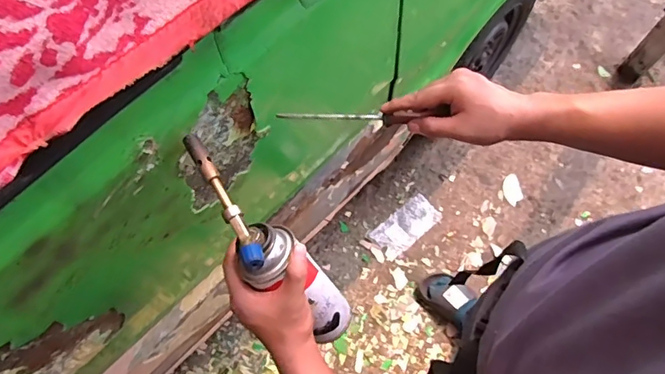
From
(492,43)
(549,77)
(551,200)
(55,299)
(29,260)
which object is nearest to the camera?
(29,260)

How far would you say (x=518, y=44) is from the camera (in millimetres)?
1631

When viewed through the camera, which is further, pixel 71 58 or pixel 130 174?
pixel 130 174

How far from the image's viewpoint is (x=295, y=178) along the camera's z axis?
1455mm

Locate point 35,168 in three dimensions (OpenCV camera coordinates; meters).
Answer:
(-0.235, -0.015, 0.390)

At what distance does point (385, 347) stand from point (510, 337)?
0.994 meters

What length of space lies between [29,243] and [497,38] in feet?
3.900

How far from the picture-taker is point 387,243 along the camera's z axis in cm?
141.5

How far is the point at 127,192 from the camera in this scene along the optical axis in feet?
1.614

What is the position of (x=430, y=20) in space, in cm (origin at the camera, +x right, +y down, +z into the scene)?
(36.0, -61.1, 180.7)

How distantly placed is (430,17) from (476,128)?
1.425m

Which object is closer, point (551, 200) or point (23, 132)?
point (23, 132)

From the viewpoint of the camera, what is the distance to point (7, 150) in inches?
14.05

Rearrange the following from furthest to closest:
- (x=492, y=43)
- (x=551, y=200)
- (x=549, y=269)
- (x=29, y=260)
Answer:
1. (x=551, y=200)
2. (x=492, y=43)
3. (x=29, y=260)
4. (x=549, y=269)

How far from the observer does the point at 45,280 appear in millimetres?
484

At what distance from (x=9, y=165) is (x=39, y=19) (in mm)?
111

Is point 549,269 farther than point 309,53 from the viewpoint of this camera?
No

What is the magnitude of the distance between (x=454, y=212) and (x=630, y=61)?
0.706 metres

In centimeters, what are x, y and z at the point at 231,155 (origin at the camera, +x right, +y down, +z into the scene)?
(-12.3, -3.8, 59.5)

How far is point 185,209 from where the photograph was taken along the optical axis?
1.951ft

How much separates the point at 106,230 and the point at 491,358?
1.267 ft

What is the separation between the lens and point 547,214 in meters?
1.423

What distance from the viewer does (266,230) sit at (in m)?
0.483
